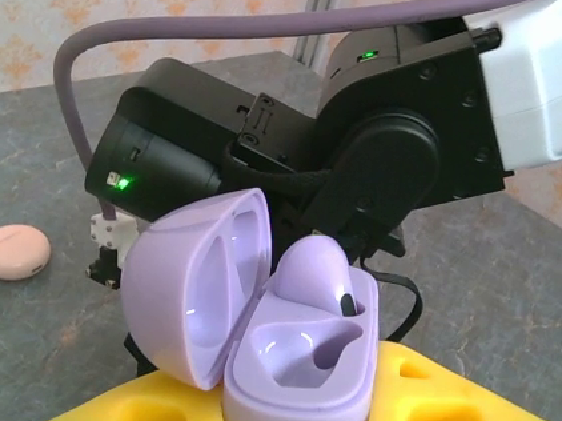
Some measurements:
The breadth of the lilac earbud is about 1.2 cm.
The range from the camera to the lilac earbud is 8.7 cm.
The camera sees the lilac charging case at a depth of 7.6 cm.
